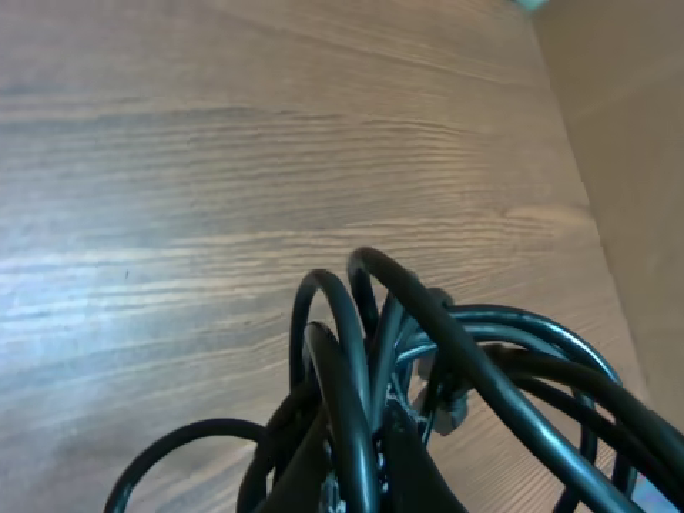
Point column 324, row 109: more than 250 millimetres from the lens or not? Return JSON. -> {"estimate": true}
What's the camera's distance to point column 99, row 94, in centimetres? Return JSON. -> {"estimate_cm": 35.9}
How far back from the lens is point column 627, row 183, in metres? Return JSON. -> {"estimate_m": 0.713}
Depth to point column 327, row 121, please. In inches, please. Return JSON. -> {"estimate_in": 18.8}
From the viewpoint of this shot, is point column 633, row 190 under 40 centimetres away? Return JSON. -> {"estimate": false}
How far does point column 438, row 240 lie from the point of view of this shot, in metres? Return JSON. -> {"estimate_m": 0.528}
